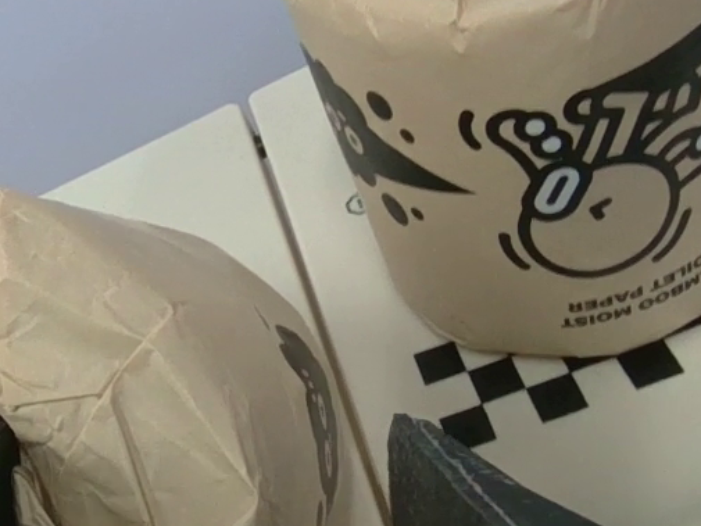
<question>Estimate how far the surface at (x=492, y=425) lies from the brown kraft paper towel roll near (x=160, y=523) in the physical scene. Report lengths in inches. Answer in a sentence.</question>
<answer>The actual distance between the brown kraft paper towel roll near (x=160, y=523) and the surface at (x=492, y=425) is close to 5.4 in.</answer>
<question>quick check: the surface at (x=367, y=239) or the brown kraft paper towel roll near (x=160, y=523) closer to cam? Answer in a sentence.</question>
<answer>Looking at the surface at (x=367, y=239) and the brown kraft paper towel roll near (x=160, y=523), what sits nearer the lens is the brown kraft paper towel roll near (x=160, y=523).</answer>
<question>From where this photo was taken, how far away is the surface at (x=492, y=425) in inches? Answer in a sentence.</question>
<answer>In this image, the depth of the surface at (x=492, y=425) is roughly 9.7 in.</answer>
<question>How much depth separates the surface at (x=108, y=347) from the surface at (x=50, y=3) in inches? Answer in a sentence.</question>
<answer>The extra depth of the surface at (x=50, y=3) over the surface at (x=108, y=347) is 14.9 in.</answer>
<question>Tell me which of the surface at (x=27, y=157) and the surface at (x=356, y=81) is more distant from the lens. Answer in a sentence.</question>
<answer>Between the surface at (x=27, y=157) and the surface at (x=356, y=81), the one lying at greater depth is the surface at (x=27, y=157).</answer>
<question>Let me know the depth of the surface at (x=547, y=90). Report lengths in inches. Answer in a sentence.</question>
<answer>In this image, the depth of the surface at (x=547, y=90) is roughly 7.3 in.</answer>
